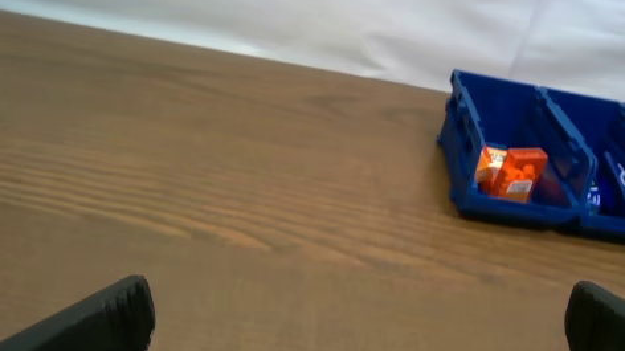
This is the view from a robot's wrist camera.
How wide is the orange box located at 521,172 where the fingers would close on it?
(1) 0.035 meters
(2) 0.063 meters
(1) 0.035 meters
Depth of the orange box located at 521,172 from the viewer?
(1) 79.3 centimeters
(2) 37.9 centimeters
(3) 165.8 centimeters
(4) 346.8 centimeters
(2) 37.9 centimeters
